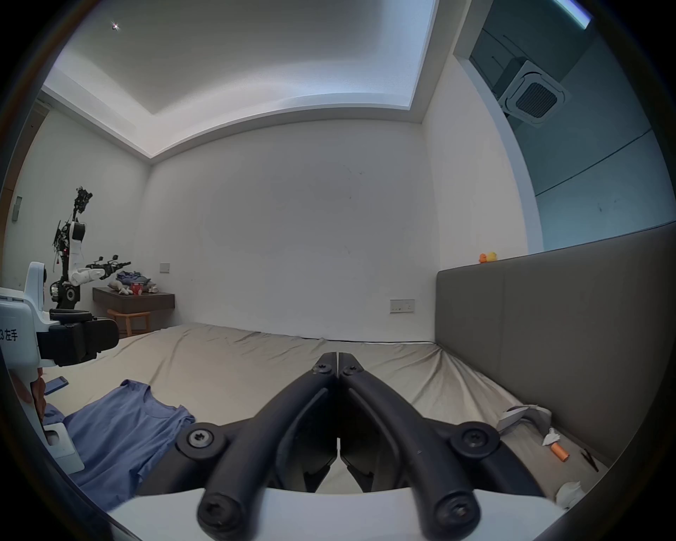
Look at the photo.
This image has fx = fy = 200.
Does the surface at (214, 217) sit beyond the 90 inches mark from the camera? No
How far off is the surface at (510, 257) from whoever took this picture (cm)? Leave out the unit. 57.0
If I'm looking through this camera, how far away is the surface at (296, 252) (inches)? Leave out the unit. 55.6
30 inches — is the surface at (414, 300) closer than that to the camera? No
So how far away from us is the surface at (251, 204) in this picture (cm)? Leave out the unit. 146.5
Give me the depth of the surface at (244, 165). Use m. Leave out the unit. 1.499
